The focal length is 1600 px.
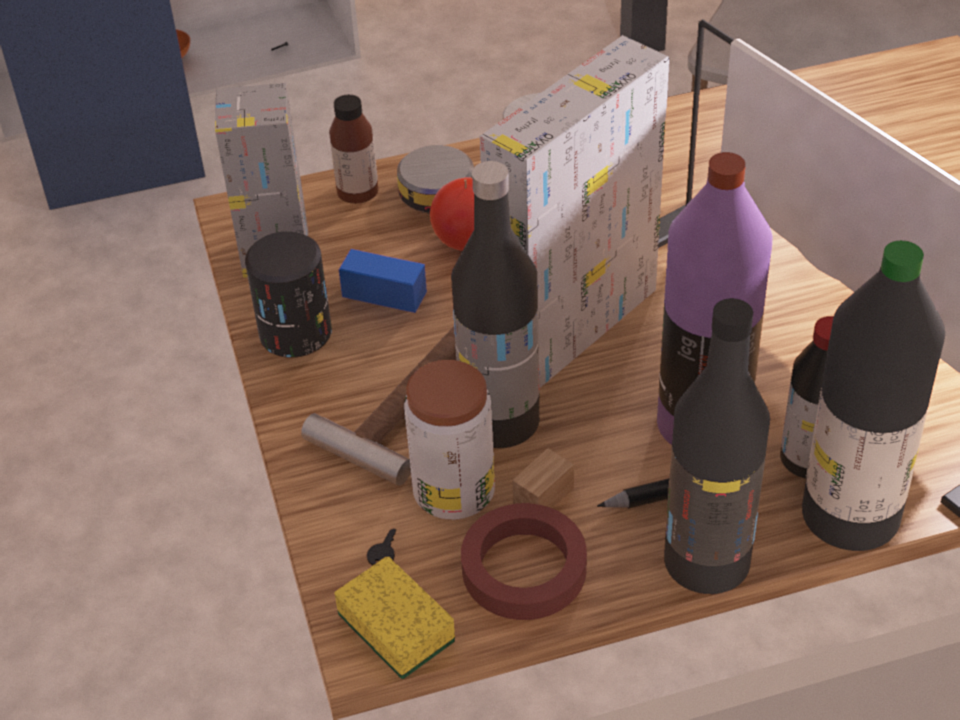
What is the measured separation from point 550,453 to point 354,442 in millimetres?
183

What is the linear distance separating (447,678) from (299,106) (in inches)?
90.75

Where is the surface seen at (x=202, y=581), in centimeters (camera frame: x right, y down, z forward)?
(-44.7, 35.7, 257.4)

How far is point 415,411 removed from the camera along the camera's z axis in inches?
53.55

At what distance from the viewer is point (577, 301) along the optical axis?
5.027 feet

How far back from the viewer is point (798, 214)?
1539 millimetres

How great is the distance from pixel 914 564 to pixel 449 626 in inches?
55.68

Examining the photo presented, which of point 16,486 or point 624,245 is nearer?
point 624,245

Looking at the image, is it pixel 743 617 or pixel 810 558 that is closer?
pixel 810 558

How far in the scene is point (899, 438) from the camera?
51.29 inches

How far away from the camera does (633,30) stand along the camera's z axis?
3.50m

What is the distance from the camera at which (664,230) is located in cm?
169.7

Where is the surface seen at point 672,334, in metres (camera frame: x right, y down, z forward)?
(0.170, -0.022, 1.406)

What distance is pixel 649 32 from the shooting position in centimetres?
351.1

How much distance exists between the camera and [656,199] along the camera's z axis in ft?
5.11

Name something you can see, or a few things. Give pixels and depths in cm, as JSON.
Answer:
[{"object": "jar", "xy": [450, 439], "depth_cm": 136.3}, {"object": "bottle", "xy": [873, 405], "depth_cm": 127.5}]

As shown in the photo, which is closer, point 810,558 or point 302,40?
point 810,558

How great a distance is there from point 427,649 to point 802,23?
5.933ft
